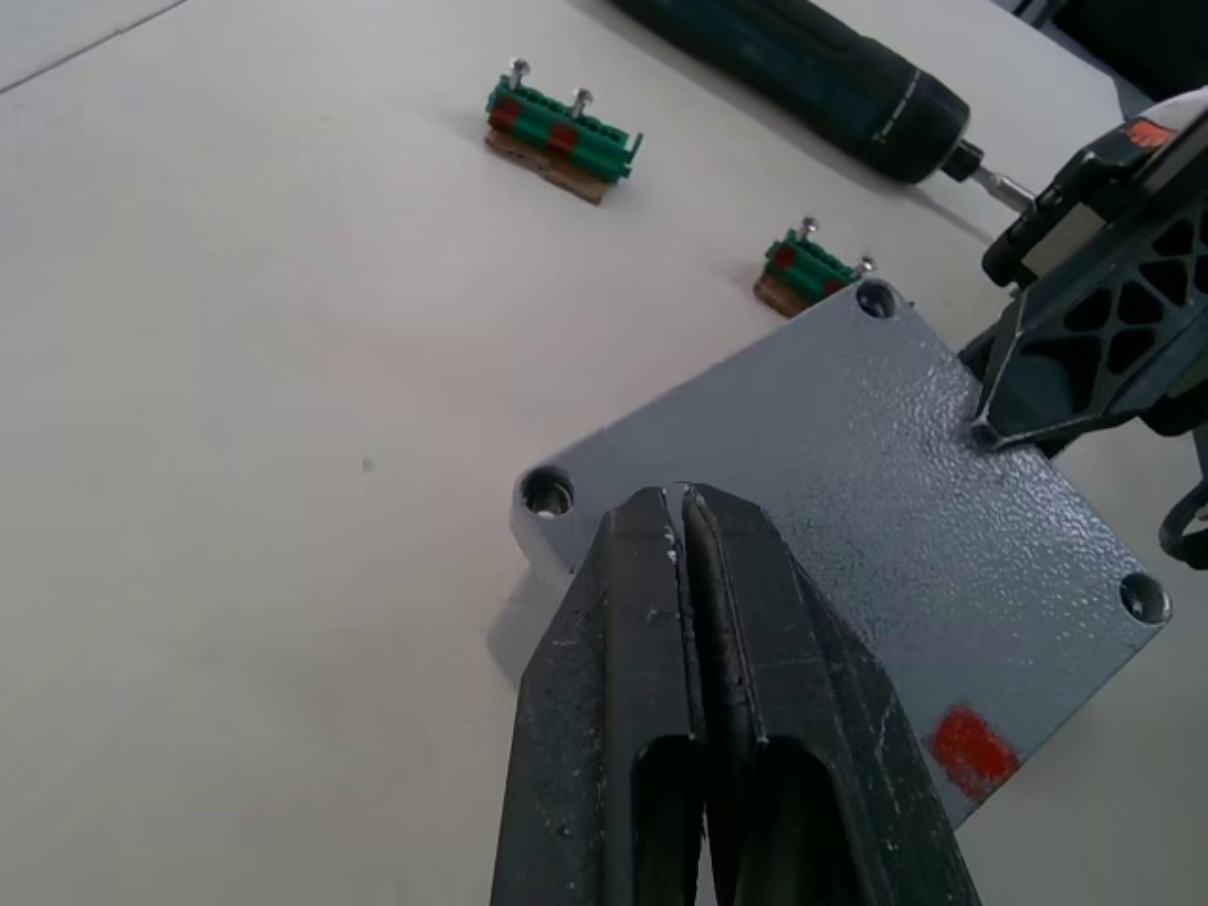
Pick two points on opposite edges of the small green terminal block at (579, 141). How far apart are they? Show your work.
Real size ≈ 4.7 cm
Endpoints: (491, 93), (628, 169)
Size in pixels = √((628 - 491)² + (169 - 93)²) = 157 px
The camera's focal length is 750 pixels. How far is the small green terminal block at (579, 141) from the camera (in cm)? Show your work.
Depth = focal length · real size / size in pixels = 750 · 4.7 / 157 = 22.5 cm
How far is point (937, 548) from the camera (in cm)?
11.6
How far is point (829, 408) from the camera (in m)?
0.123
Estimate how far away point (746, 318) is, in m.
0.237
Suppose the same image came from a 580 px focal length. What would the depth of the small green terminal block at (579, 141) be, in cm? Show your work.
Depth = focal length · real size / size in pixels = 580 · 4.7 / 157 = 17.4 cm
